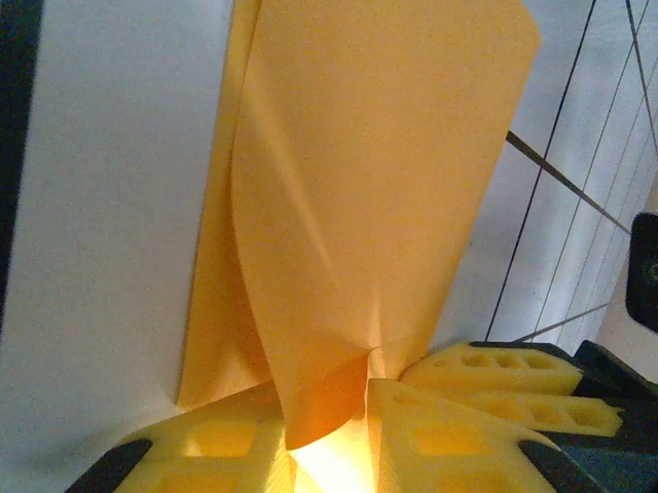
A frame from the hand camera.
Input: Please estimate how far point [328, 288] lies from point [334, 133]. Measure in centimetres.
Output: ~3.7 cm
Input: What's the depth to the paper at [371, 185] (centimetres)?
Output: ~10.1 cm
Input: Point [640, 276] is how far from the camera (centimetres)?
Output: ~14.6 cm
Input: How far away from the viewer does point [295, 107] sit (centimetres)?
Output: ~7.8 cm
Input: distance camera point [328, 288]
Measure in centimetres.
Output: ~10.0 cm
Input: If I'm looking through this camera, how far away is point [466, 172] (centimetres)?
Output: ~13.5 cm
Input: I'd like the distance from the camera to point [334, 133]. Measure in centimetres.
Output: ~8.7 cm
Input: how far away is point [575, 460] from the camera in this shot
Measure in centimetres.
Output: ~10.4 cm
